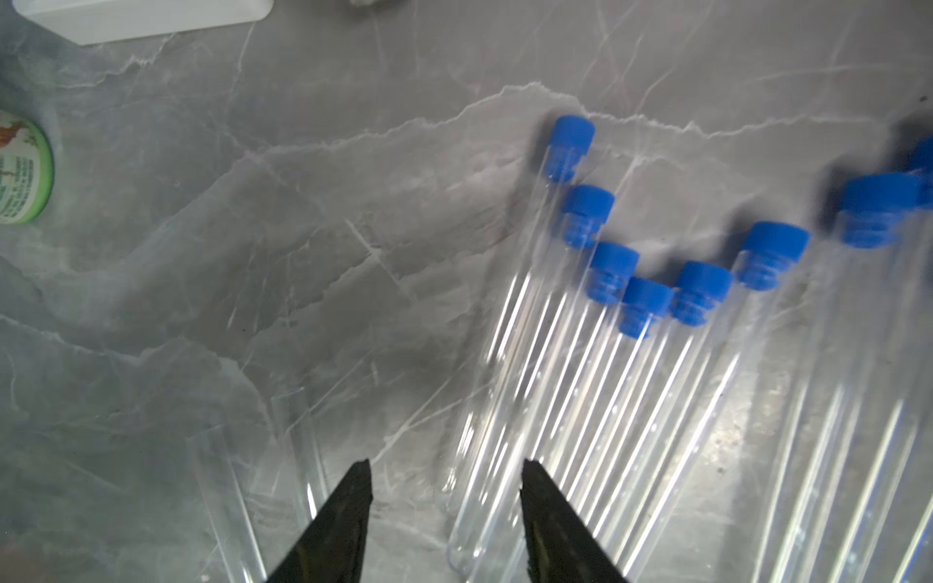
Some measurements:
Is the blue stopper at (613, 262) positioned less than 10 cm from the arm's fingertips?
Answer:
yep
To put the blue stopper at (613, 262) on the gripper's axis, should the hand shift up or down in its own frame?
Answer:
up
